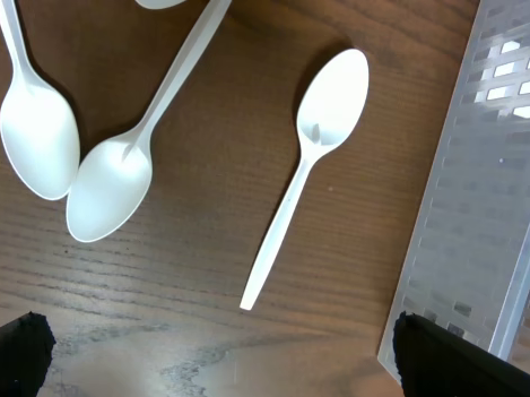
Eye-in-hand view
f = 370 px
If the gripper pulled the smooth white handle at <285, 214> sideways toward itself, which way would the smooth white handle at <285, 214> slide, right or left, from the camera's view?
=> left
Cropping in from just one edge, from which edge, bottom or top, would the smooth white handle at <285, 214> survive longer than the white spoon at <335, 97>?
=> top
